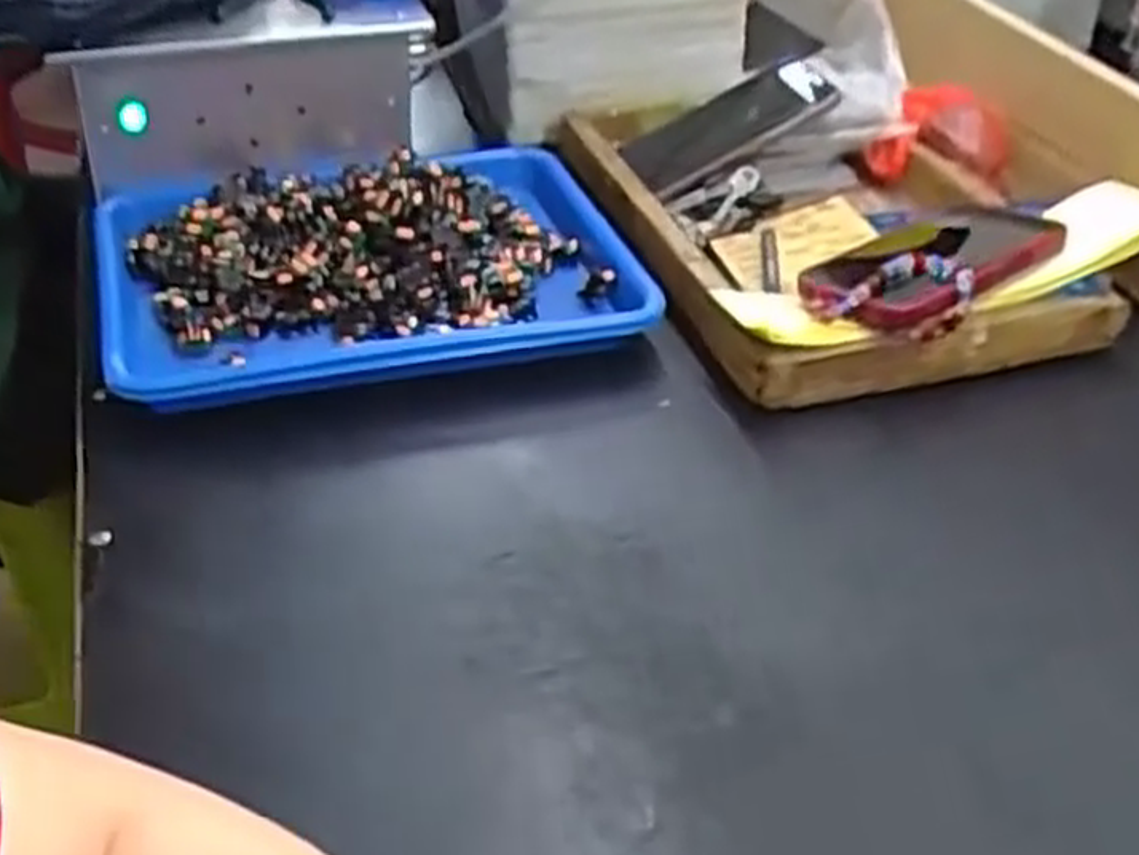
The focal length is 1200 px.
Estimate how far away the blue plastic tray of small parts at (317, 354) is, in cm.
77.7
